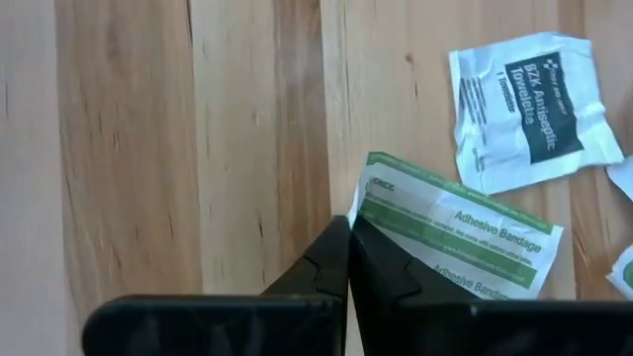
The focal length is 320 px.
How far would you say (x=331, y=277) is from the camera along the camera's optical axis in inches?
2.58

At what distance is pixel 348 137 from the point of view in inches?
4.03

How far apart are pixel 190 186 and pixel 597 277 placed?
13.9cm

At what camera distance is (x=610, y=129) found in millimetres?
109

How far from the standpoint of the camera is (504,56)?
0.351 ft

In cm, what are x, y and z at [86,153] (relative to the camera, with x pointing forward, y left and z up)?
(9.5, 7.0, 0.8)

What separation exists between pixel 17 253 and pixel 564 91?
0.180 m

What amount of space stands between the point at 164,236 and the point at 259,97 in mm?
52

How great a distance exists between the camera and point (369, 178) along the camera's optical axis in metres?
0.104

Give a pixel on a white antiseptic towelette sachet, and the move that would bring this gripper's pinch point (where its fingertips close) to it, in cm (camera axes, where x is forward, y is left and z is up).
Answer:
(530,109), offset (-0.3, -6.1, 4.3)

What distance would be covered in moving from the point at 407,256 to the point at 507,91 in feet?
0.234

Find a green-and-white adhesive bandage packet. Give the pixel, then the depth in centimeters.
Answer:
[465,232], 10.6 centimeters

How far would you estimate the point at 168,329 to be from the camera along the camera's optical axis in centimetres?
3.5

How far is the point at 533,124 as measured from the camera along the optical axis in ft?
0.349

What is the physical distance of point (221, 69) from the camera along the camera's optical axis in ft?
0.324

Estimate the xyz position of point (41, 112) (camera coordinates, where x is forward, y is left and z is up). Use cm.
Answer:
(9.4, 8.2, 2.0)
